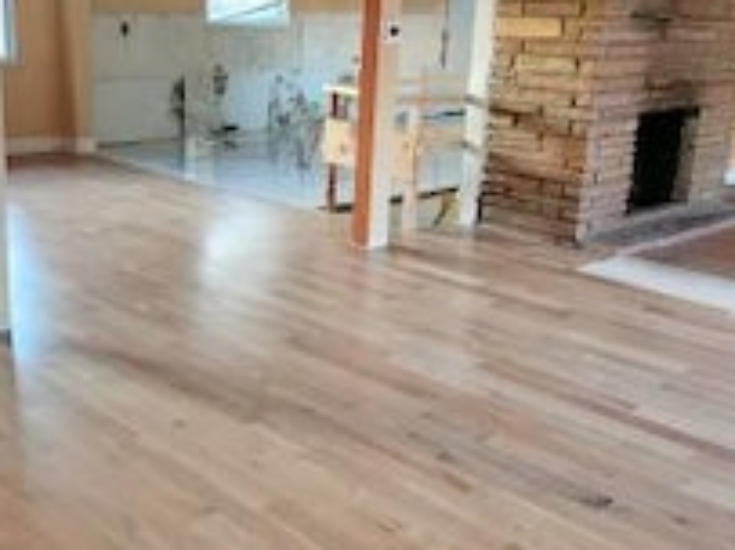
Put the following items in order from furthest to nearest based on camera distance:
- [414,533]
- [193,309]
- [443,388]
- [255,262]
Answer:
[255,262], [193,309], [443,388], [414,533]

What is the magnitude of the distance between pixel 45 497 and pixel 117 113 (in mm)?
6516

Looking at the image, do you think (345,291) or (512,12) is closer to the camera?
(345,291)

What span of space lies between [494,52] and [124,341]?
3.28 m

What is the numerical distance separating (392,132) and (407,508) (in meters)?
3.47

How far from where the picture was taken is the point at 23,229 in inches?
224

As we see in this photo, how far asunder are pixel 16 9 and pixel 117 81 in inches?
44.8

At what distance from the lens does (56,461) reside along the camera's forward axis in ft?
9.59

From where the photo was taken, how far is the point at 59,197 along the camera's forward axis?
663cm

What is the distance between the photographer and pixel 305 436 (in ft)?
10.6

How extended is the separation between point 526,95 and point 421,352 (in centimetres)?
252

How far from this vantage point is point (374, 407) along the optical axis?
351 cm

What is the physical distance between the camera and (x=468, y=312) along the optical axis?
464cm

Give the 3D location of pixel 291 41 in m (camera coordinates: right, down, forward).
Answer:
(-0.90, -2.55, 10.13)

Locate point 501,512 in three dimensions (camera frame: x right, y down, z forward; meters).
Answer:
(0.37, 0.70, 2.84)

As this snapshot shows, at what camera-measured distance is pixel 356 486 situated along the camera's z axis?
2924mm

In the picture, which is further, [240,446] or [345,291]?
[345,291]

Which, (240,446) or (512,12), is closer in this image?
(240,446)

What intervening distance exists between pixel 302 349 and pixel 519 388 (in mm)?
921

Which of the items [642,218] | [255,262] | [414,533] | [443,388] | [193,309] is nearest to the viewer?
[414,533]

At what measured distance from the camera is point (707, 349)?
4327 mm

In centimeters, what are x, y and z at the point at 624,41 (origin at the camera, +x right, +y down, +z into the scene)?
(150, -141, 584)

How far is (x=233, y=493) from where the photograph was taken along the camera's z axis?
2819mm
